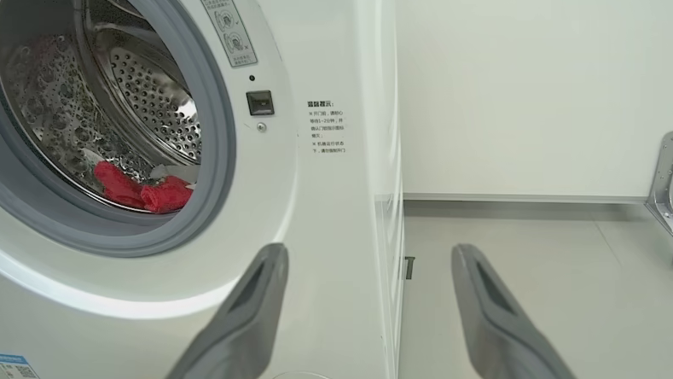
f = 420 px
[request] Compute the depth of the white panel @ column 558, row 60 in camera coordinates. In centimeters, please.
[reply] 77.9 cm
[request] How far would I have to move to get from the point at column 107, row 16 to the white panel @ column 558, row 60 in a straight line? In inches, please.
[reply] 30.9 in
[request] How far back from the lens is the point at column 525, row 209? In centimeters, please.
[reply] 99.8 cm
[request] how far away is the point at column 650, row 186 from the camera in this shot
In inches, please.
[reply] 33.8 in
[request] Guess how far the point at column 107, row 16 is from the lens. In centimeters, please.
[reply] 67.9 cm
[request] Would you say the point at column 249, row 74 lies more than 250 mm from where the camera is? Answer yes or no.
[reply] Yes
